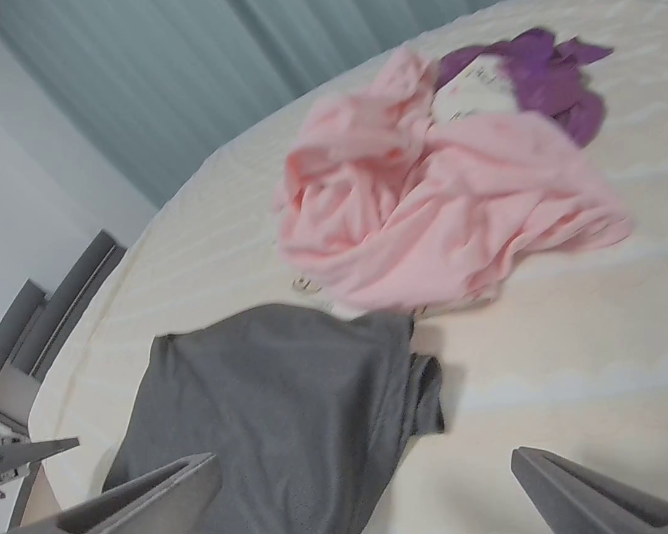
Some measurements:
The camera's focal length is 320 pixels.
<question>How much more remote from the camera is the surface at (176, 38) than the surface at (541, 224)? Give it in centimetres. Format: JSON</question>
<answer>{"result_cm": 126.0}</answer>
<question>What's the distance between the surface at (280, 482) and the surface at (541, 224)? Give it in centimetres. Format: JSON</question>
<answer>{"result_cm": 21.3}</answer>
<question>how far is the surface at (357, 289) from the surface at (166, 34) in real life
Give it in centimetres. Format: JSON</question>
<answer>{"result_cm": 198.5}</answer>
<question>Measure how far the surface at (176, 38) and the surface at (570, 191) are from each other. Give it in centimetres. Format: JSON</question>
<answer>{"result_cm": 198.5}</answer>
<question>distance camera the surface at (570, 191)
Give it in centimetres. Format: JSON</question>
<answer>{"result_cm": 16.9}</answer>
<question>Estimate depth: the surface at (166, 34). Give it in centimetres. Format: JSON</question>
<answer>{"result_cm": 141.7}</answer>
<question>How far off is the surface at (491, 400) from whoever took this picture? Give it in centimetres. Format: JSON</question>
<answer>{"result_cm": 14.5}</answer>
